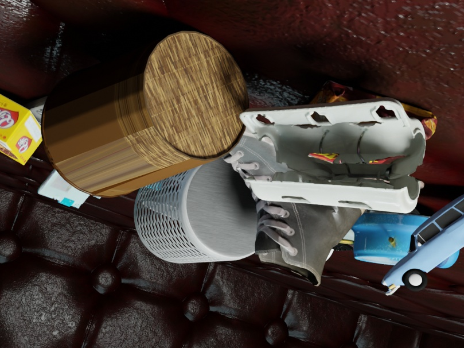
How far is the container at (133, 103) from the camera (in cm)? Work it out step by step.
Endpoints: (47, 155), (243, 76)
Actual size ≈ 18.8 cm
Size in the image = √((243 - 47)² + (155 - 76)²) = 211 px
Focal length ≈ 530 px
Distance = focal length × actual size / size in the image = 530 × 18.8 / 211 = 47.2 cm
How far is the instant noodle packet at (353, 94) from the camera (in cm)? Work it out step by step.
Endpoints: (309, 101), (430, 138)
Actual size ≈ 11.1 cm
Size in the image = √((430 - 309)² + (138 - 101)²) = 127 px
Distance = focal length × actual size / size in the image = 530 × 11.1 / 127 = 46.3 cm
